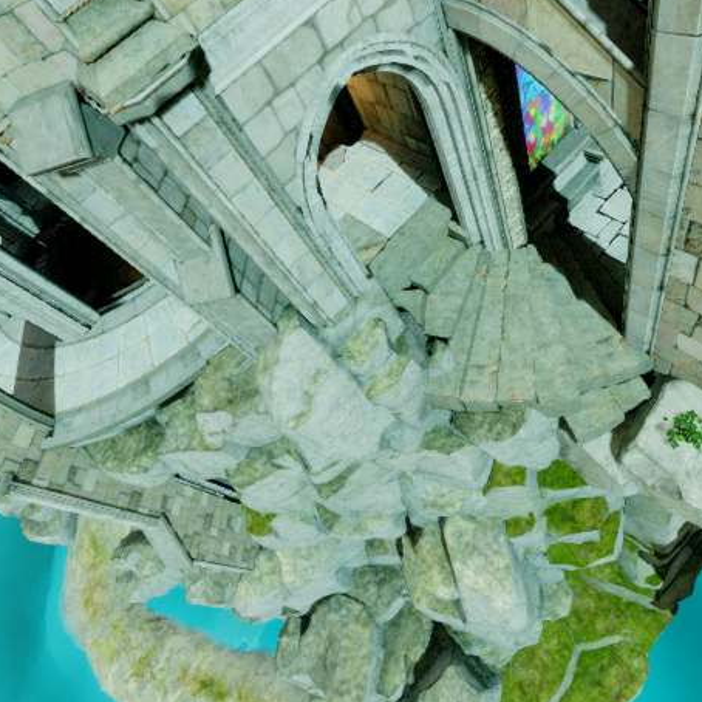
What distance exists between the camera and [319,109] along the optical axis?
20.5 ft

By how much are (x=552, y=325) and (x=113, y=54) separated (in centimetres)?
856

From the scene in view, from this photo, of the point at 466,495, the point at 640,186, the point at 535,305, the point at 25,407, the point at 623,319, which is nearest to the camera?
the point at 640,186

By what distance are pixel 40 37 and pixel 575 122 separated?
10539 mm

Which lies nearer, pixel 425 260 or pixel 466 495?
pixel 425 260

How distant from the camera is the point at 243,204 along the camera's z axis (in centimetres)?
617

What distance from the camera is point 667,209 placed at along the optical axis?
612 cm

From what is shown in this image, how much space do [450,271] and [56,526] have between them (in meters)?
28.5

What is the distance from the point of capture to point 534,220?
10.7 m

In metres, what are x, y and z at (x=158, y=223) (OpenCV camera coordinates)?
(-2.48, -1.68, 6.52)

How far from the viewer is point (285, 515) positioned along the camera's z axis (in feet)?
53.6

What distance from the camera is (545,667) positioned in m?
16.2

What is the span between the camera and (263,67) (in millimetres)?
5563

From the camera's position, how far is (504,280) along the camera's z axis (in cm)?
1037

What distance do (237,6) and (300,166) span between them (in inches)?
74.3

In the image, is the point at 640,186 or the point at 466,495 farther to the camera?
the point at 466,495

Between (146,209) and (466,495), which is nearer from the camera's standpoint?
(146,209)

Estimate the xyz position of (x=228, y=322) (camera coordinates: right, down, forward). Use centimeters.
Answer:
(-194, -49, 808)

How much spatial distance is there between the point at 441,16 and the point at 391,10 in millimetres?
914

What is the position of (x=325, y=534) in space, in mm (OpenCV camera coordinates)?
(-802, 6191, 17653)

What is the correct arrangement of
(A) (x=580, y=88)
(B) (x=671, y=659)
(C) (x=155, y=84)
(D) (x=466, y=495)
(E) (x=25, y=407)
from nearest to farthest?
1. (C) (x=155, y=84)
2. (A) (x=580, y=88)
3. (E) (x=25, y=407)
4. (D) (x=466, y=495)
5. (B) (x=671, y=659)

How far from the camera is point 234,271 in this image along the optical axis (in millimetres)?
7395

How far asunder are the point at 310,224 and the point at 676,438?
7.63m
